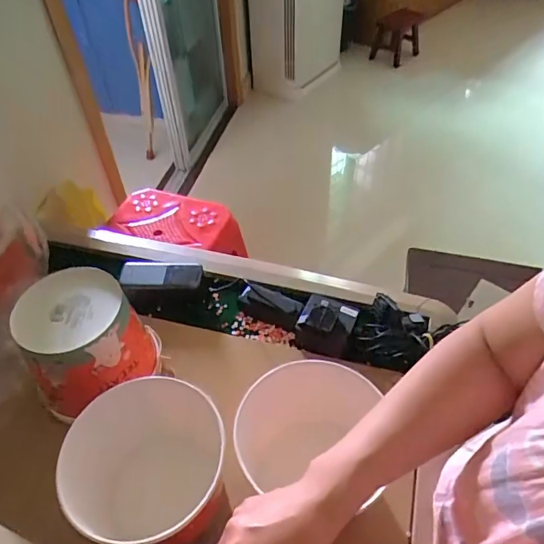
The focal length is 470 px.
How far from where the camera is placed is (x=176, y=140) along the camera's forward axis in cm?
250.7

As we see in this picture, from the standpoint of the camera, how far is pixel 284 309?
0.744 m

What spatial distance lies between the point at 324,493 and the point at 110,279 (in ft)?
1.256

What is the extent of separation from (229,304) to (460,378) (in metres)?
0.439

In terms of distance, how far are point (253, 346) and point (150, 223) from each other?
583 mm

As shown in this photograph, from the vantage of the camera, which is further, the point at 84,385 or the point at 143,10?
the point at 143,10

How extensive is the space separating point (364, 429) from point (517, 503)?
0.120m

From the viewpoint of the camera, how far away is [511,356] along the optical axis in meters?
0.376

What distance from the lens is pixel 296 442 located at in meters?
0.621

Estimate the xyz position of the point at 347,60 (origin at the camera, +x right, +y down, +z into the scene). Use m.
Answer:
(0.427, -1.200, 2.677)

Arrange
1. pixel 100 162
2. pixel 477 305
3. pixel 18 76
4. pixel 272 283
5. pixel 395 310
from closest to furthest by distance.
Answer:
1. pixel 395 310
2. pixel 272 283
3. pixel 477 305
4. pixel 18 76
5. pixel 100 162

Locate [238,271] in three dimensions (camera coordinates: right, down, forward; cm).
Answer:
(-5.7, -0.1, 80.0)

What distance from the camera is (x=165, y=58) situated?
2.538 meters

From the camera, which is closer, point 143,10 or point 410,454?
point 410,454

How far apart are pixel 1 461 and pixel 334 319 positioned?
0.492 metres

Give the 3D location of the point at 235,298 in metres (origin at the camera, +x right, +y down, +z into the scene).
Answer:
(-0.059, 0.043, 0.760)

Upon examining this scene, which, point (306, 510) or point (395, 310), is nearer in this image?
point (306, 510)

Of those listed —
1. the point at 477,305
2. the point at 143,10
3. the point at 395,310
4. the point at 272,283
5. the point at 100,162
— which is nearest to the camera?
the point at 395,310

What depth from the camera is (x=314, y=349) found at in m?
0.684

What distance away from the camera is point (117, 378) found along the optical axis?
599 millimetres

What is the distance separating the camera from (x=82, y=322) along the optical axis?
57.0 centimetres

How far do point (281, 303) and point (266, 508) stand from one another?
40.0 cm

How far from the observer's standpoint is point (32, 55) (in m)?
1.270
